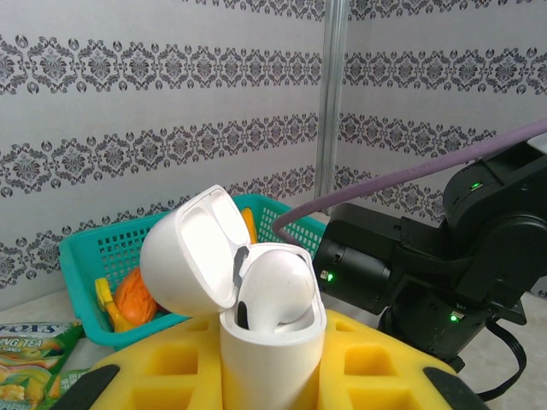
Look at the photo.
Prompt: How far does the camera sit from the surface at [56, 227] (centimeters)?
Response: 51.3 centimeters or so.

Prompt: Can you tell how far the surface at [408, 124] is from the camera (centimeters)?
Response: Roughly 71.0 centimeters.

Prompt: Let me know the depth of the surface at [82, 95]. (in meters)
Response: Maybe 0.487 meters.

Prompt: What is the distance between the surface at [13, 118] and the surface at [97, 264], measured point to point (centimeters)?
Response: Approximately 22.9 centimeters.

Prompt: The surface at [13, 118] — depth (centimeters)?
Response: The surface at [13, 118] sits about 44.1 centimeters away.

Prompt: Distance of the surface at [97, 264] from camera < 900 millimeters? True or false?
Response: True

